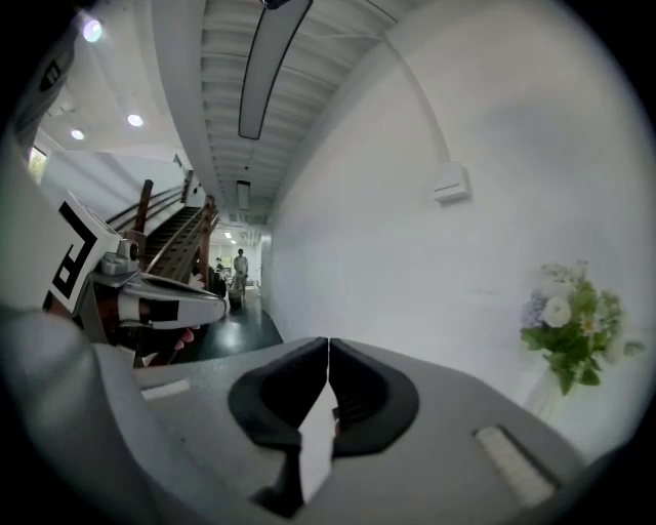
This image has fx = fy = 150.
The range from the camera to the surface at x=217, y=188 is 7.7ft.
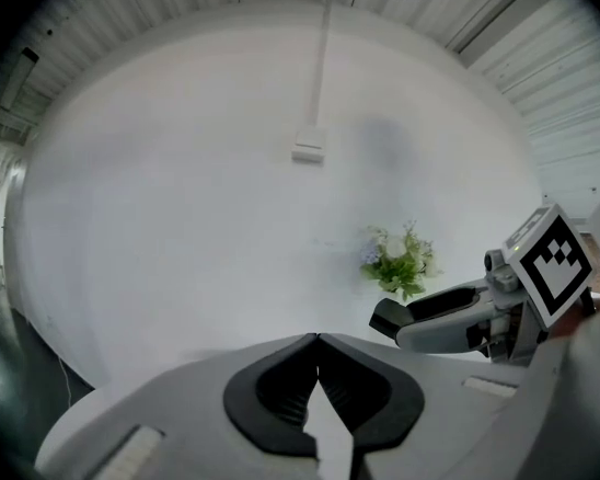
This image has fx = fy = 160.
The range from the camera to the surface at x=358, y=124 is 1.5ft.
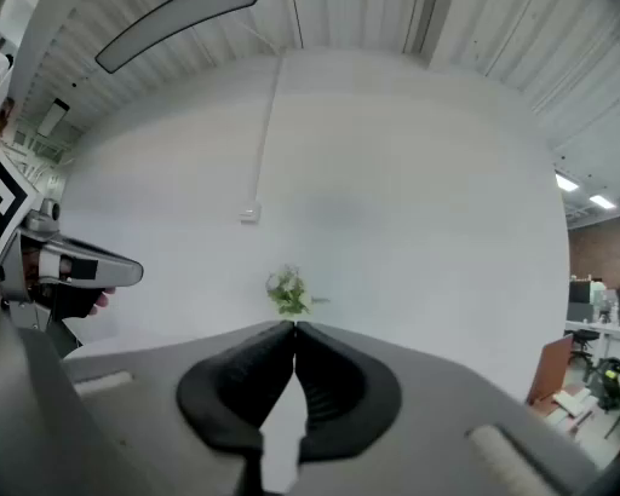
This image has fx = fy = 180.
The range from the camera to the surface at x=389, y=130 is 2.4ft.
